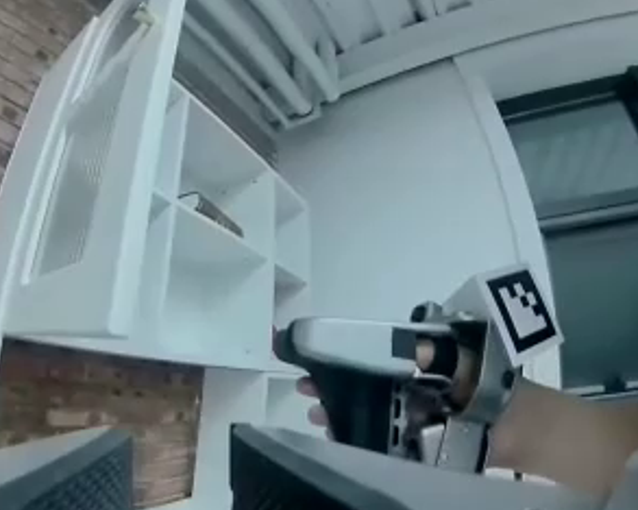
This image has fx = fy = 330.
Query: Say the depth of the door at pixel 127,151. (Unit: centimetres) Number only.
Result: 20.9
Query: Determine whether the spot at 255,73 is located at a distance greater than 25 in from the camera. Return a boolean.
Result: True
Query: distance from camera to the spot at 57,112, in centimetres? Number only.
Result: 38.9
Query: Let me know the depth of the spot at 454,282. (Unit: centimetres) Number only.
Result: 137.2
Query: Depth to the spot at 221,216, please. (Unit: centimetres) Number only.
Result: 80.0
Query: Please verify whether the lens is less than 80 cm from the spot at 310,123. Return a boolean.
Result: False
